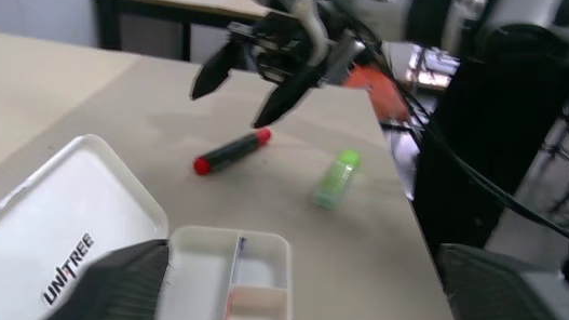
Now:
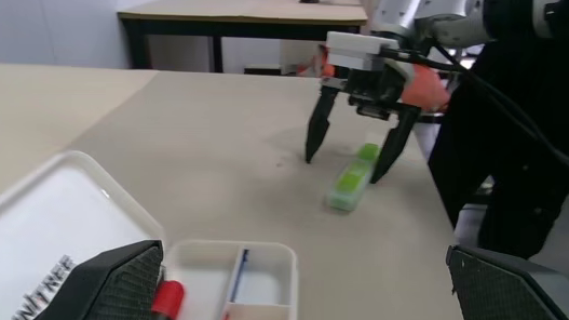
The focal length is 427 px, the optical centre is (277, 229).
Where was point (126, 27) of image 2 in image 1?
[99, 4]
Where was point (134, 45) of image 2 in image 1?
[105, 24]
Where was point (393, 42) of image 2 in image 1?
moved
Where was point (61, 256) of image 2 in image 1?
[83, 234]
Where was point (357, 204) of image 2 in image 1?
[338, 204]
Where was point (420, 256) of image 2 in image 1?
[395, 253]
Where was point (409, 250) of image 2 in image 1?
[385, 247]
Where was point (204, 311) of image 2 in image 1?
[207, 292]
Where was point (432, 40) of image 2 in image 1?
moved
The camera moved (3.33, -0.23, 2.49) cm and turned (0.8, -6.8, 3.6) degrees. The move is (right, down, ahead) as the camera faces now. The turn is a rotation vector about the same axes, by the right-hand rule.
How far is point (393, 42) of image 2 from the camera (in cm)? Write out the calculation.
Match in image 1: it moved, so can't triangulate
Estimated depth: about 33.5 cm
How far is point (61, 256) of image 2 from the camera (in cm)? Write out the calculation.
Match in image 1: (83, 234)
Lens distortion: small
Corrected for the turn = (83, 234) rotated by (-0.8, 6.8, -3.6) degrees = (142, 250)
Parallax in x = 142 - 61 = 81 px
Pixels from centre = 142 - 277 = -135 px
Depth = (focal length * move right - pixels from centre * move ahead) / parallax = (427 * 3.33 - (-135) * 2.49) / 81 = (1421.91 - (-336.15)) / 81 = 1758.06 / 81 = 21.7 cm
